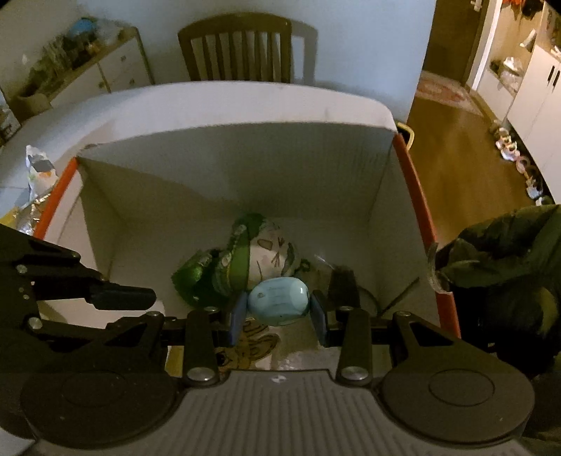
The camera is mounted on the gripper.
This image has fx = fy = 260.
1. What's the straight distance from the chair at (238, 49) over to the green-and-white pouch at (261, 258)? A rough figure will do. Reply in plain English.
I get 103 cm.
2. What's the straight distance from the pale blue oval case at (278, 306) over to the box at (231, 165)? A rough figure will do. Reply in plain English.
I get 12 cm.
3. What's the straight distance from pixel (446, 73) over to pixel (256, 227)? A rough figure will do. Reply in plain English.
I get 298 cm.
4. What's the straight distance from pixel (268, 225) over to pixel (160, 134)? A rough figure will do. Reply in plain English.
I get 12 cm.
